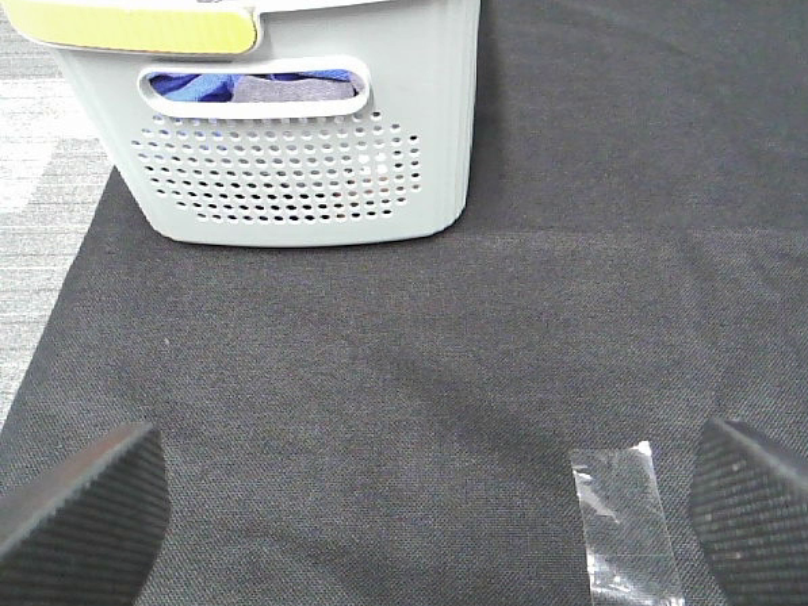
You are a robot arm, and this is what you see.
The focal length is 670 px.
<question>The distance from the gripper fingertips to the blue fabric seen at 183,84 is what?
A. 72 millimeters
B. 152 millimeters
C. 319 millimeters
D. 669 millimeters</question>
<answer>C</answer>
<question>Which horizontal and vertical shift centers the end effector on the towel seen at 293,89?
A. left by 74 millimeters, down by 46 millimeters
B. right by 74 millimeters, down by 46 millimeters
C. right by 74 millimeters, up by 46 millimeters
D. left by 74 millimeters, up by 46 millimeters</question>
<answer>D</answer>
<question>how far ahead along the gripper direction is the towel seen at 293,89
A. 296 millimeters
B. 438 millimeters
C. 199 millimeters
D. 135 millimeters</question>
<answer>A</answer>
